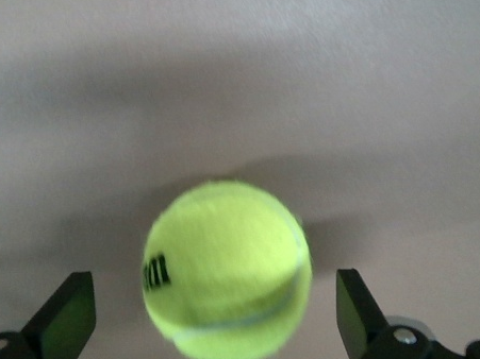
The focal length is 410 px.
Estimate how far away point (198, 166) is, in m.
0.187
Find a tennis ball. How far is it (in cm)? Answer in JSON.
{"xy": [227, 261], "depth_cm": 14.2}
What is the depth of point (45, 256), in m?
0.193
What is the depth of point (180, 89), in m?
0.180
